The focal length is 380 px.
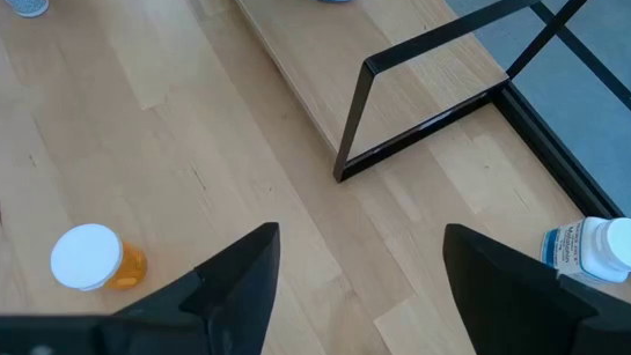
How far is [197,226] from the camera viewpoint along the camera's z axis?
13.58 inches

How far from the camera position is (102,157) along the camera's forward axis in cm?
36.2

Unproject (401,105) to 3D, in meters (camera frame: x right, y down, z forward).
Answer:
(0.081, -0.067, 0.351)

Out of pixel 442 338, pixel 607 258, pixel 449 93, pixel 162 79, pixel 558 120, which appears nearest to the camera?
pixel 607 258

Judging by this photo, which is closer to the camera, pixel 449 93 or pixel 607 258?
pixel 607 258

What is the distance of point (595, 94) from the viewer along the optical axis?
1452 mm

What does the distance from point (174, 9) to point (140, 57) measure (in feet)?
0.24

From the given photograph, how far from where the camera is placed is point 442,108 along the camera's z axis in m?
0.35

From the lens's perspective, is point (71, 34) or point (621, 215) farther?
point (71, 34)

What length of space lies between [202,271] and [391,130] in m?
0.29

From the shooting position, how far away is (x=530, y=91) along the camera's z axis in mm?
1431

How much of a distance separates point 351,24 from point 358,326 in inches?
11.54

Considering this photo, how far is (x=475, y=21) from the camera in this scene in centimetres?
22.0

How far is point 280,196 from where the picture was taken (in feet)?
1.18

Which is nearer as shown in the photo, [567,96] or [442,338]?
[442,338]

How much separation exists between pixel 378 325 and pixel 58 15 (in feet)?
1.54

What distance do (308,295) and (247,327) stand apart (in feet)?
0.86

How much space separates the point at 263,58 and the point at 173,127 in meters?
0.12

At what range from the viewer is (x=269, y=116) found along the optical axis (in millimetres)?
391

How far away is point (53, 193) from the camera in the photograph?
346 millimetres

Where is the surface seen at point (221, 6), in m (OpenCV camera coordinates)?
(-0.110, -0.201, 0.441)

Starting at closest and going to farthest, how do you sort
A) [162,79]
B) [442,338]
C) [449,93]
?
[442,338] < [449,93] < [162,79]

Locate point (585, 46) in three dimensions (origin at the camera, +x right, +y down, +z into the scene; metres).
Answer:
(1.142, -0.553, 1.540)
